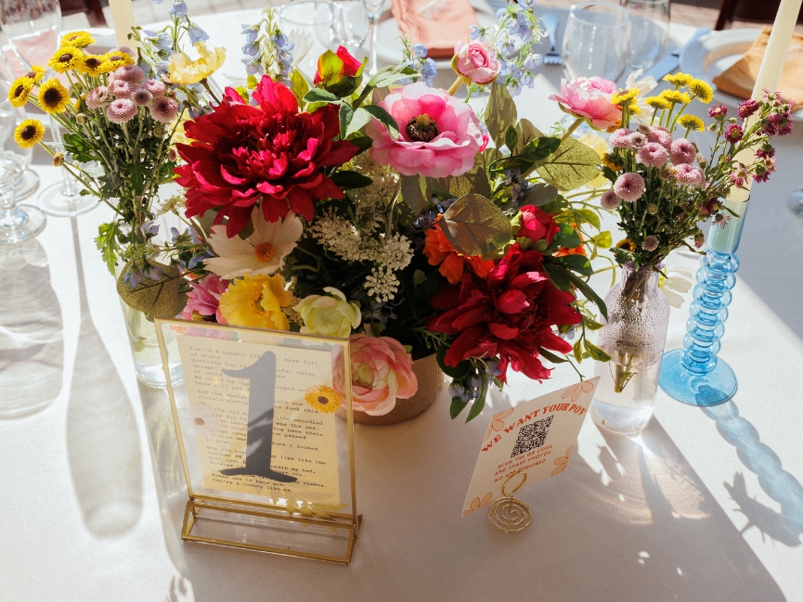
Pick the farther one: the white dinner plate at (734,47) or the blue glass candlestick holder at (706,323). white dinner plate
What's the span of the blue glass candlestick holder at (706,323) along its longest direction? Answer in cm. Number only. 18
